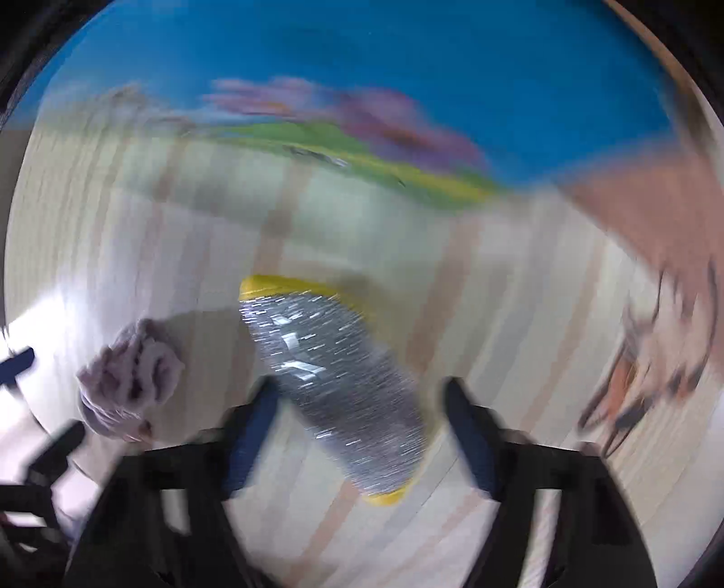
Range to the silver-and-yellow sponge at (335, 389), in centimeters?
9.8 cm
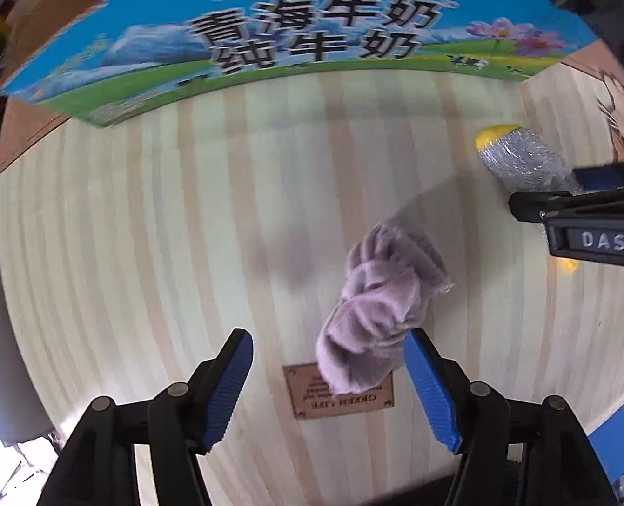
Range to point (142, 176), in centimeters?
16.5 cm
